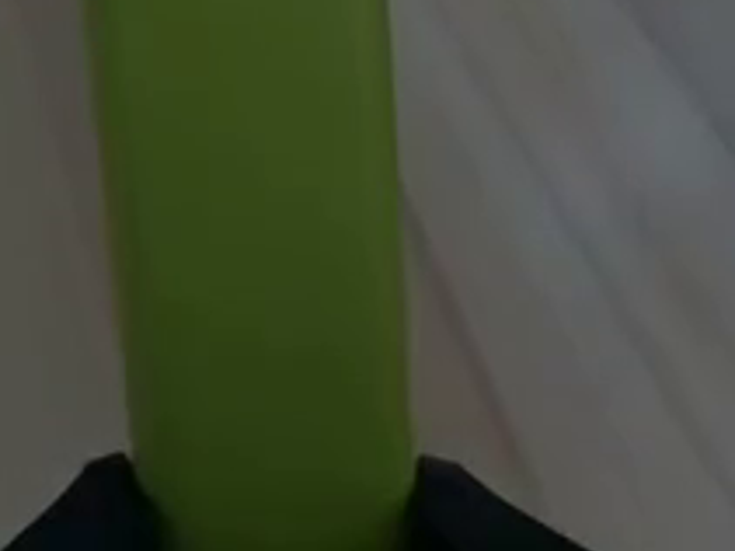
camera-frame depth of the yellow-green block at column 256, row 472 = 9.3 centimetres
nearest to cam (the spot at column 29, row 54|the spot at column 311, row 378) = the spot at column 311, row 378
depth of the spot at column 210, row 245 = 9.0 centimetres
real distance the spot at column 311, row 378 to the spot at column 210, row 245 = 1.4 centimetres
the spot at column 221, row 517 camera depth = 9.3 centimetres
